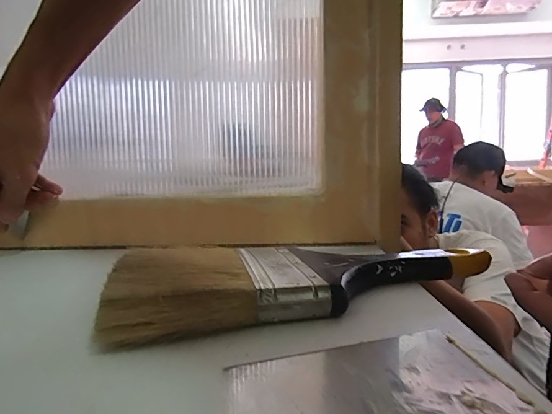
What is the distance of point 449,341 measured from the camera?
0.15 meters

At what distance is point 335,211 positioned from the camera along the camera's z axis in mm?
348

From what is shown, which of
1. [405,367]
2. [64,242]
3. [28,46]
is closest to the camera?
[405,367]

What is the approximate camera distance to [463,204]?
1.32 metres

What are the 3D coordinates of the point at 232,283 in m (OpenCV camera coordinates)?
(-0.022, 0.039, 0.178)

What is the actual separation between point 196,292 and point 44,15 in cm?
26.8

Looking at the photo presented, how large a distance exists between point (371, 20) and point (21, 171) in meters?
0.35

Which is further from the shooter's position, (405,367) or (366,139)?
(366,139)

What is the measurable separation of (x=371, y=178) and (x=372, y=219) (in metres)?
0.04

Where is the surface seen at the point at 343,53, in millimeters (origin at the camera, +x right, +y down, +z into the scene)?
(65, -147, 338)

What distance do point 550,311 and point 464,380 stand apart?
9.5cm

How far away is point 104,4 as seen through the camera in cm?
29.5

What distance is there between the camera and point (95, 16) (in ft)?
0.97

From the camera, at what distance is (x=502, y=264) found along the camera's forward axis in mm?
713

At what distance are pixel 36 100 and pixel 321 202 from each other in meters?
0.27

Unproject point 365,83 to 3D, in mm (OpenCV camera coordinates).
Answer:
(86, -118, 337)

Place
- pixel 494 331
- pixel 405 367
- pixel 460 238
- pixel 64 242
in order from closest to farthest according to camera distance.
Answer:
pixel 405 367 < pixel 64 242 < pixel 494 331 < pixel 460 238

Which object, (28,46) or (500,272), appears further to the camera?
(500,272)

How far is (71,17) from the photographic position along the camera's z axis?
285mm

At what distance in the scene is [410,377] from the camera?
0.418 feet

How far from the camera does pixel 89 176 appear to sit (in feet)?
2.22

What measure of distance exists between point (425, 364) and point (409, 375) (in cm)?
1.1

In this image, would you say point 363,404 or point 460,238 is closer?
point 363,404
